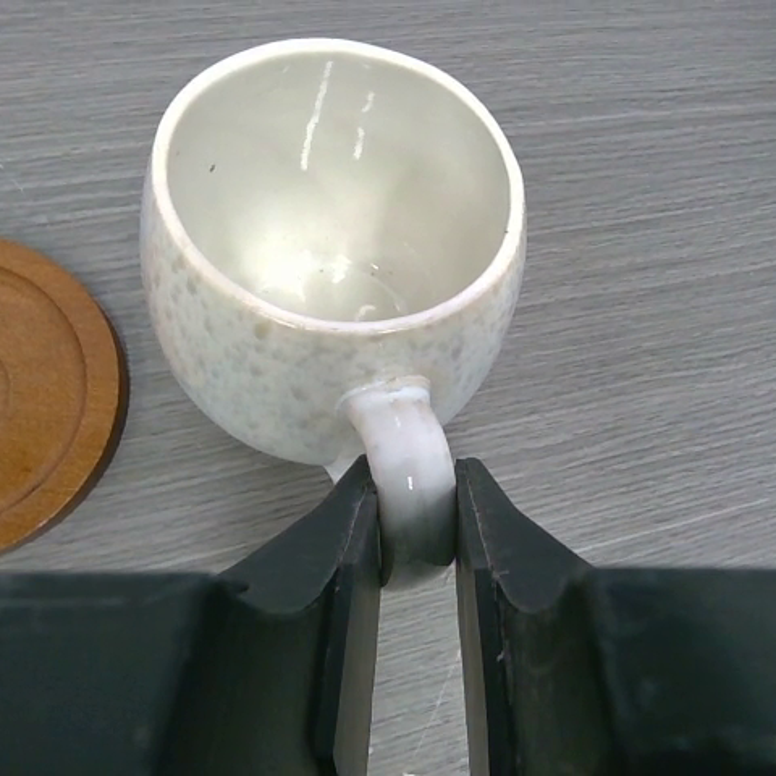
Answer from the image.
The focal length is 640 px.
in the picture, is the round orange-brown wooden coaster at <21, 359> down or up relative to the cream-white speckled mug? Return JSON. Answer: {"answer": "down"}
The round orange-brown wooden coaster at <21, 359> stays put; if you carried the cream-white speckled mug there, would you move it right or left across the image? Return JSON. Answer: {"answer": "left"}
